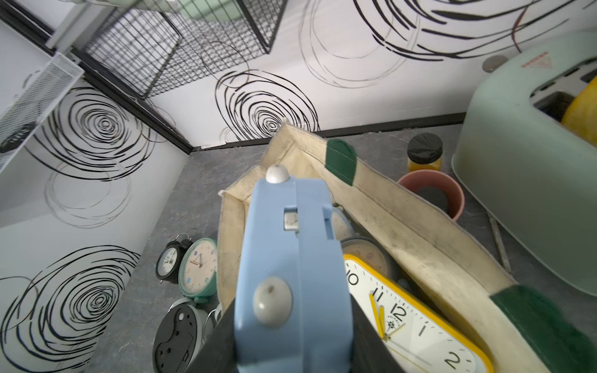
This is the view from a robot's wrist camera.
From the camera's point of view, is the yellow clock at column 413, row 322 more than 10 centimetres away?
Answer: Yes.
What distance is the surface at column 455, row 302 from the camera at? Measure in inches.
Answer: The depth is 7.0 inches.
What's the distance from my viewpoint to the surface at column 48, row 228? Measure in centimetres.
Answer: The surface at column 48, row 228 sits about 55.2 centimetres away.
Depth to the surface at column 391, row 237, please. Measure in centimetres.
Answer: About 20.4 centimetres.
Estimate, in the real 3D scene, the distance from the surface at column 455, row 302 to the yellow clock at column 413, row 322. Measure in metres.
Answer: Approximately 0.039 metres.
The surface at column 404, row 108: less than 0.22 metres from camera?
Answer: No.
